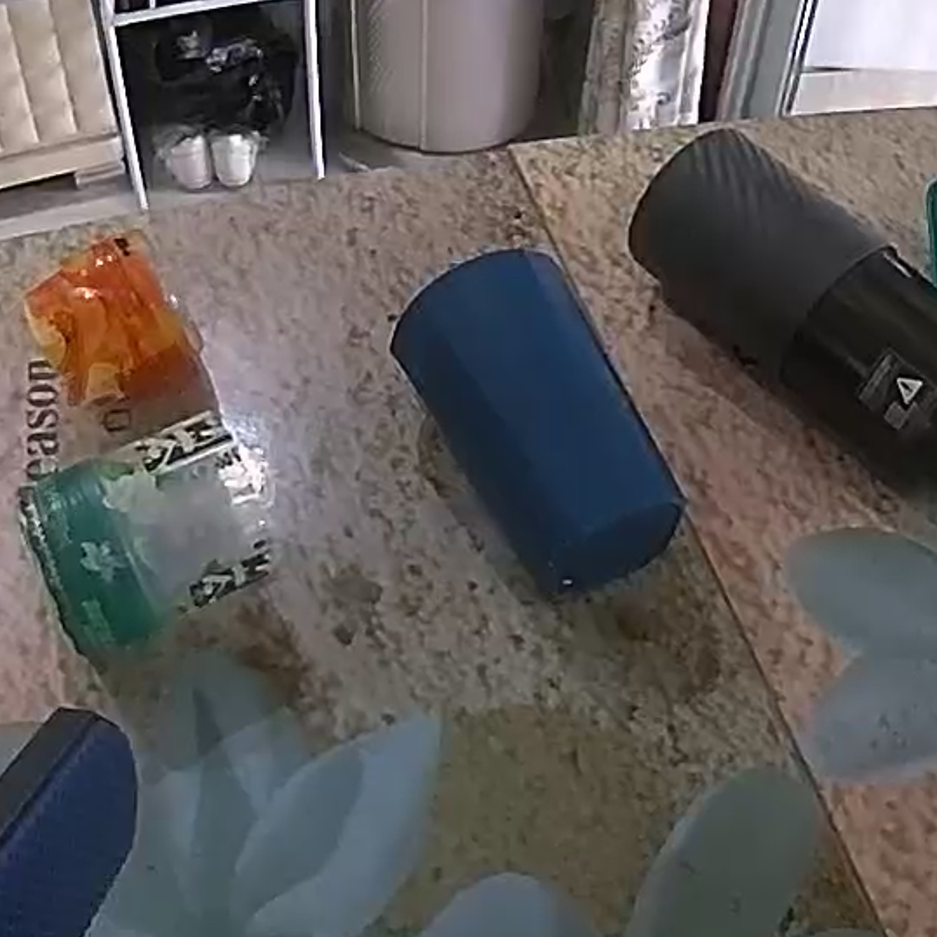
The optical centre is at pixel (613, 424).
Q1. Output the position of the orange bottle relative to the camera: x, y, z in m, axes x right, y down, z forward.
A1. (-0.190, -0.033, 0.385)

Q2. Please state where the dark blue cup is relative to the camera as three numbers (x, y, z) in m, using axes x right, y down, z forward.
A2. (-0.020, 0.010, 0.362)

Q3. What is the position of the black cylinder expressed in the camera frame? Axes: x right, y down, z forward. Answer in m.
A3. (0.088, -0.040, 0.414)

Q4. Locate the green-lidded jar in 3D relative to the camera. Output x, y, z in m, where the axes are x right, y down, z forward.
A4. (-0.145, 0.040, 0.319)

